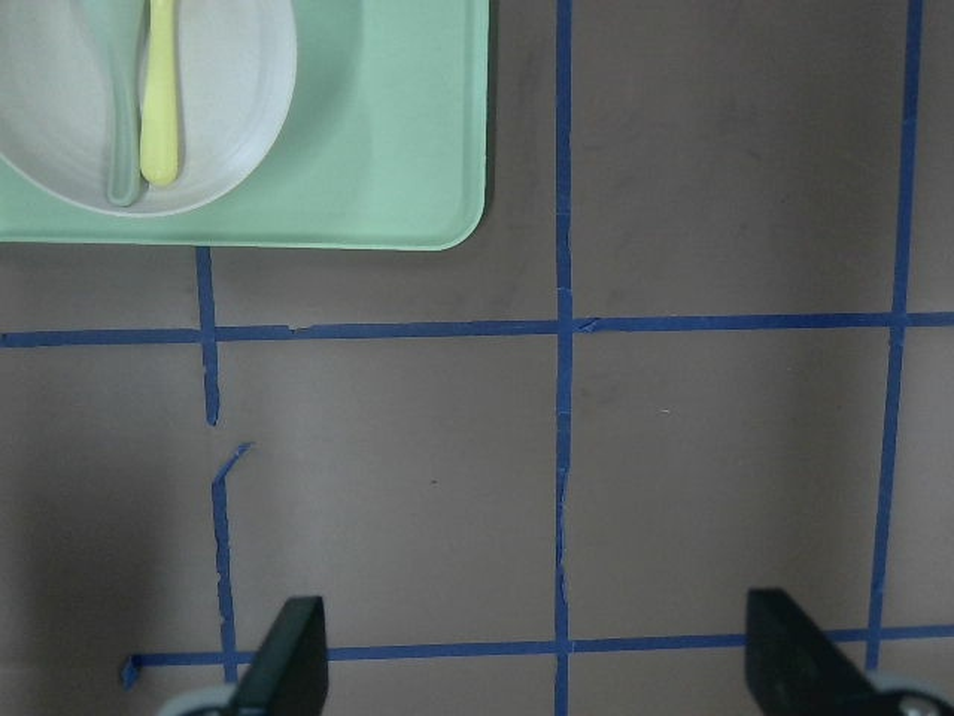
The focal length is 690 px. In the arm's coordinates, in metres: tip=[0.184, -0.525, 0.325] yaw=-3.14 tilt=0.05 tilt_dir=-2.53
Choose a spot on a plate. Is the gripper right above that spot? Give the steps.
Plate: pixel (236, 44)
Going straight down, the gripper lands at: (482, 407)
Offset right in the picture ≈ -0.154 m
Offset up in the picture ≈ 0.244 m
Picture right, in the arm's axes = (cos(yaw), sin(yaw)) = (cos(-3.14), sin(-3.14)) = (-1.000, -0.002)
Picture up, in the arm's axes = (-sin(yaw), cos(yaw)) = (0.002, -1.000)
Move = offset right × picture right + offset up × picture up = -0.154 × (-1.000, -0.002) + 0.244 × (0.002, -1.000) = (0.154, -0.244) m
New position = tip + move = (0.184, -0.525) + (0.154, -0.244) = (0.338, -0.769) m
Distance to move = √(0.154² + (-0.244)²) = 0.289 m
Lined up (within 0.02 m)? 0.289 ≥ 0.02, so no
